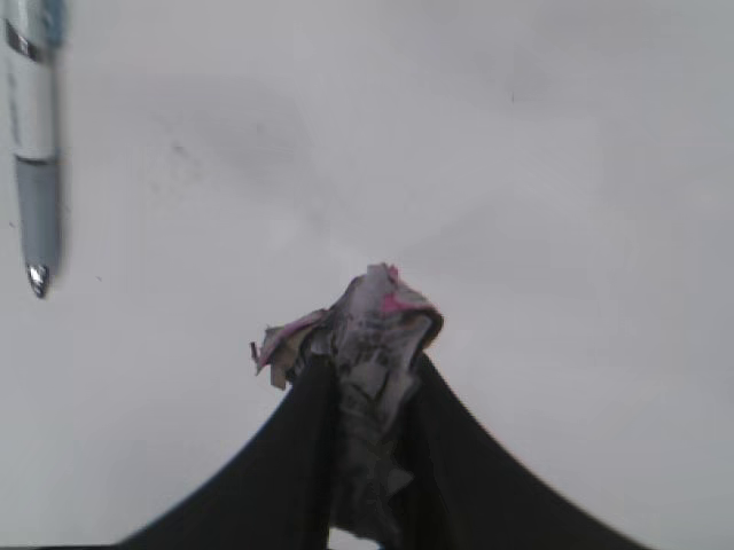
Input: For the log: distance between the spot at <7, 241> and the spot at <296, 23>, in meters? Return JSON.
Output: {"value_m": 0.137}
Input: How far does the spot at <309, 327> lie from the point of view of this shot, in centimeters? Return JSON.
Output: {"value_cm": 12.4}
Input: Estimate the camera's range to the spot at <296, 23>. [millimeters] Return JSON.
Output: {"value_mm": 171}
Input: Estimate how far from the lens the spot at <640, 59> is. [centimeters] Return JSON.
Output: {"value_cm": 17.0}
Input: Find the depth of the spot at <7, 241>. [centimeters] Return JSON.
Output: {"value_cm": 21.2}
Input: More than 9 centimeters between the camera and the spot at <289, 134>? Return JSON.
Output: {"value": true}
